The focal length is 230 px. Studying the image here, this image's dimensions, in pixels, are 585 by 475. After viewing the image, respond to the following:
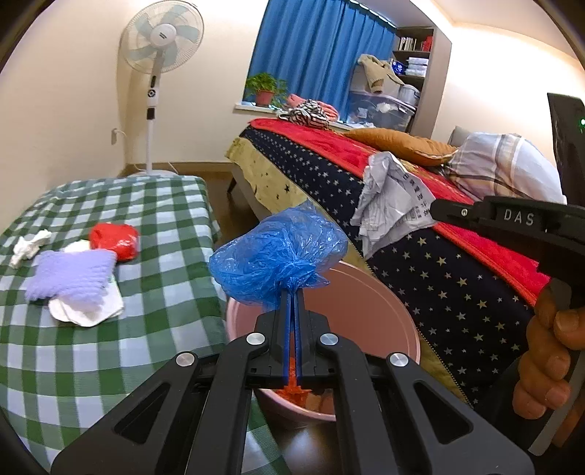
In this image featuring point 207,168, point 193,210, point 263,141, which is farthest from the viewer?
point 207,168

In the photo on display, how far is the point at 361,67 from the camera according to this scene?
1.789 meters

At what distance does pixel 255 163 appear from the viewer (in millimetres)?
806

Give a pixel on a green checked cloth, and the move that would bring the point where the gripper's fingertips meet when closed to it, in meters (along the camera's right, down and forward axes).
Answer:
[146,329], offset (-0.141, 0.053, 0.042)

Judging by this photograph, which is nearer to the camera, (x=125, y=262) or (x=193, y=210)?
(x=125, y=262)

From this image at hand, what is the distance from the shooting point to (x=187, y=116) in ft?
3.835

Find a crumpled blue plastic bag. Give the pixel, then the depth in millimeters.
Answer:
(278, 256), 125 millimeters

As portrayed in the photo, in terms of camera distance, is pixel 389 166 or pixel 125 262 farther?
pixel 125 262

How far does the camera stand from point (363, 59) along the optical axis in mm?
1726

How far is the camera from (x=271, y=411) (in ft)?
0.558

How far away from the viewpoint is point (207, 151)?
1.387 metres

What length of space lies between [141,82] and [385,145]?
4.664ft

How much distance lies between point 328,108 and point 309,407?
188.4 cm

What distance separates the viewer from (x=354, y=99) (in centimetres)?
207.7

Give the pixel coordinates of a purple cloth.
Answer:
[71,276]

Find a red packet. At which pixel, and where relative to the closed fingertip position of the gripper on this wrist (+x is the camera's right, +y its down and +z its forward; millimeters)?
[115, 239], offset (-229, -33, 96)

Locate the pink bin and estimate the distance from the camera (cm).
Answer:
[366, 292], 34.1 cm

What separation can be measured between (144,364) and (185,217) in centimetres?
24.6

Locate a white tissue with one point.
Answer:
(27, 249)

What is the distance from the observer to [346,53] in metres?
1.783

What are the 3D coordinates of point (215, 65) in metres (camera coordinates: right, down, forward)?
(-0.485, -1.084, 1.042)

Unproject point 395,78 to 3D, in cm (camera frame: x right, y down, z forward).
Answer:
(114.5, -179.0, 184.0)

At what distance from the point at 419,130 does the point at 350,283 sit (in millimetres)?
2477
